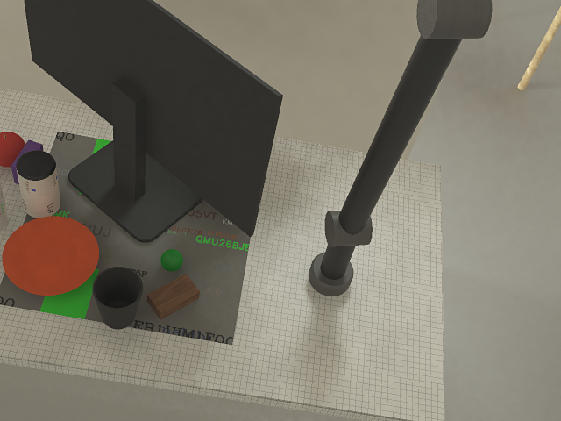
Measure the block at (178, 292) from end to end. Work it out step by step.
Physical span ≈ 8.4 cm
Edge pixels: (152, 308), (194, 284)
Apparent span = √((194 − 152)² + (308 − 284)²) = 48 px
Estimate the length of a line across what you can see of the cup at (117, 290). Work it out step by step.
Physical span ≈ 10.0 cm
Edge pixels: (110, 267), (129, 324)
Apparent span = √((129 − 110)² + (324 − 267)²) = 60 px
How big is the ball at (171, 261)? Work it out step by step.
Physical span ≈ 3.8 cm
Edge pixels: (171, 249), (171, 271)
Apparent span = 271 − 249 = 22 px
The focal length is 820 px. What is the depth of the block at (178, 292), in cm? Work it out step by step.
Depth = focal length × physical span ÷ apparent span = 820 × 8.4 ÷ 48 = 143.5 cm
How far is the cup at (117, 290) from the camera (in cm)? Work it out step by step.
Depth = focal length × physical span ÷ apparent span = 820 × 10.0 ÷ 60 = 136.7 cm
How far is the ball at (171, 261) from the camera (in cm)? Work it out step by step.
Depth = focal length × physical span ÷ apparent span = 820 × 3.8 ÷ 22 = 141.6 cm
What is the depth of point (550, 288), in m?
2.471
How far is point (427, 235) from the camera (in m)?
1.593
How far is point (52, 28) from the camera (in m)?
1.408
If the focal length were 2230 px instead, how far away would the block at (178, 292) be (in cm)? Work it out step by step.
Depth = focal length × physical span ÷ apparent span = 2230 × 8.4 ÷ 48 = 390.2 cm
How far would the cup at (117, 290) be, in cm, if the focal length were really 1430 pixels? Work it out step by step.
Depth = focal length × physical span ÷ apparent span = 1430 × 10.0 ÷ 60 = 238.3 cm
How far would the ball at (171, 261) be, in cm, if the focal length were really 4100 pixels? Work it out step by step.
Depth = focal length × physical span ÷ apparent span = 4100 × 3.8 ÷ 22 = 708.2 cm
